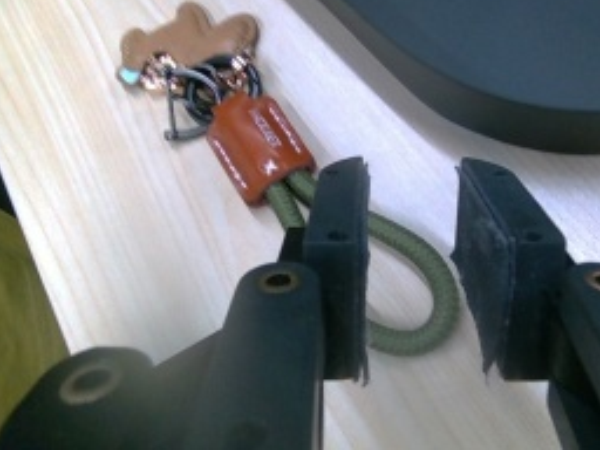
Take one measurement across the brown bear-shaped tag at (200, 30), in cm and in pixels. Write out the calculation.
True span ≈ 5.4 cm
Endpoints: (121, 50), (253, 17)
Span in the image = √((253 - 121)² + (50 - 17)²) = 136 px
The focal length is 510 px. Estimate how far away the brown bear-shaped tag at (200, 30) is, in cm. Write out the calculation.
Depth = focal length × true span / span in the image = 510 × 5.4 / 136 = 20.2 cm
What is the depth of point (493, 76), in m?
0.160
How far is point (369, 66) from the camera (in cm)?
17.4
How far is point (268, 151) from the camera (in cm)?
16.3
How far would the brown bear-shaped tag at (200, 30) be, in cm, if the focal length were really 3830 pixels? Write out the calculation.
Depth = focal length × true span / span in the image = 3830 × 5.4 / 136 = 152.1 cm
